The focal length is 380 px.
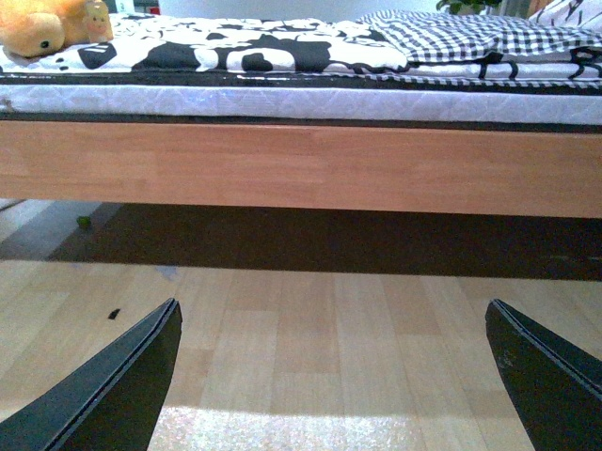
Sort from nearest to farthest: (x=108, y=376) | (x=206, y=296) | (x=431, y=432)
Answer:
1. (x=108, y=376)
2. (x=431, y=432)
3. (x=206, y=296)

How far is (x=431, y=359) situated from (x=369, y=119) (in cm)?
49.6

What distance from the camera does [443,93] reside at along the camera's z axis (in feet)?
2.25

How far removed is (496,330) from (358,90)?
66.2 cm

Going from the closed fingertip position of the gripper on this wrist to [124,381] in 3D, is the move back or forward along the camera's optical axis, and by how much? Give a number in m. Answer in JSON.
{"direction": "back", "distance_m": 0.026}

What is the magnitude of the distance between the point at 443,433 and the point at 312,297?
405 mm

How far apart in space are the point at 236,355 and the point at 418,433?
1.210 feet

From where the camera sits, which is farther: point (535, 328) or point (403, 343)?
point (403, 343)

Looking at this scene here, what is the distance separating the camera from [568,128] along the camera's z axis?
707 mm

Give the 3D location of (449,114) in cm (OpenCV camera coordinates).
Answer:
(27.9, -21.8, 70.1)

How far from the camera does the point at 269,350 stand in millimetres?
783

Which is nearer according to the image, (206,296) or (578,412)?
(578,412)

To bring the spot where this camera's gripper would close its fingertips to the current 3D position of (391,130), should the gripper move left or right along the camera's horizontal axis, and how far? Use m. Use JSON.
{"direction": "right", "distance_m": 0.161}

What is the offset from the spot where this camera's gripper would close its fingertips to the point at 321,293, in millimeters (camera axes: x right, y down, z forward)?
(42, 136, 831)

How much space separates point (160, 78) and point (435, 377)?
781mm

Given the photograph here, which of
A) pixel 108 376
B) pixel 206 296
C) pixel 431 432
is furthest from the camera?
pixel 206 296

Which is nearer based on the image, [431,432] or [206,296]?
[431,432]

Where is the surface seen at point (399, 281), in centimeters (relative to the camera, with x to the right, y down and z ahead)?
(25.4, 13.3, 96.7)

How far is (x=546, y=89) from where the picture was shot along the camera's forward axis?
692mm

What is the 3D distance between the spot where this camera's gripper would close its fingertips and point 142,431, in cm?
5.2

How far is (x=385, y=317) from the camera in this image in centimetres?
86.8

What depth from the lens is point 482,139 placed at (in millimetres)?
694

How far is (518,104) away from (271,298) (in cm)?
66.1

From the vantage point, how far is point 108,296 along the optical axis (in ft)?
2.97

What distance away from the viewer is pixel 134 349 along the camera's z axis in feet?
0.26

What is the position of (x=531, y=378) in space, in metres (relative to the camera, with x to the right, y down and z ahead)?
(0.052, 0.033, 0.083)

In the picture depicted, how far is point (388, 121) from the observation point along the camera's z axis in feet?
2.34
